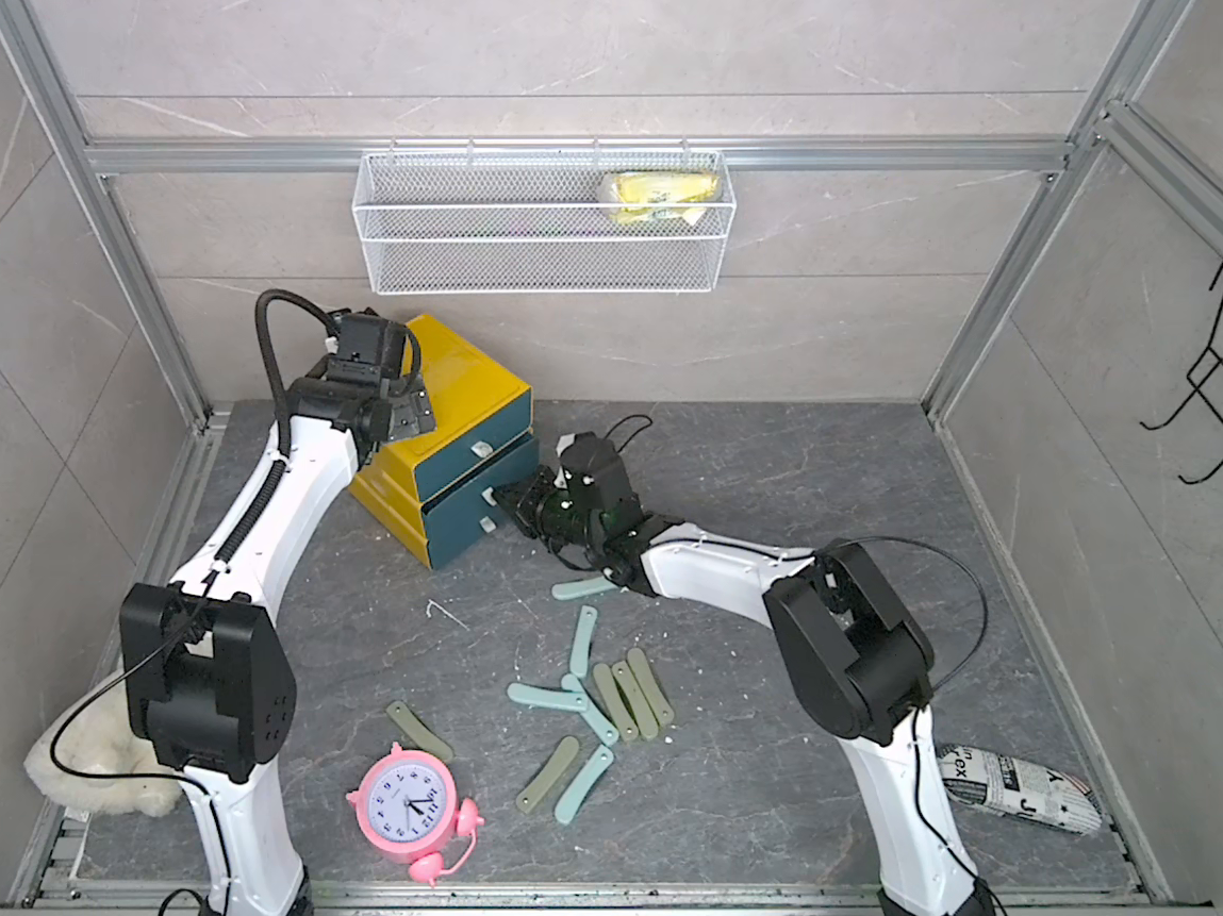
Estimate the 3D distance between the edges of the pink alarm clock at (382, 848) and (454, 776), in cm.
9.9
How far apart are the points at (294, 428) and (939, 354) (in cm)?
101.7
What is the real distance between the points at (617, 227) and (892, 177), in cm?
37.0
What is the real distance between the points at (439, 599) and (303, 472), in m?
0.456
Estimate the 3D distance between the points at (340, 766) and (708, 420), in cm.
73.2
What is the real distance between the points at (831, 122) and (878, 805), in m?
0.750
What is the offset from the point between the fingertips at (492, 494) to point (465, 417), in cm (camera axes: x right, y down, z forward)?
-2.8, -9.2, -7.2
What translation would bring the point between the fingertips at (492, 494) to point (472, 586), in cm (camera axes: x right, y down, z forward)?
-2.9, 12.3, 4.1
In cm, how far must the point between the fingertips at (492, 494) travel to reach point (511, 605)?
15.0
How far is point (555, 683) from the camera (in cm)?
93.3
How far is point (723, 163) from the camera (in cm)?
90.8
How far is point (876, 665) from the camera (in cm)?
57.8
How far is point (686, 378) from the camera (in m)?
1.232
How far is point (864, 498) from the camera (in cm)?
112.3
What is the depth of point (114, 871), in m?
0.812
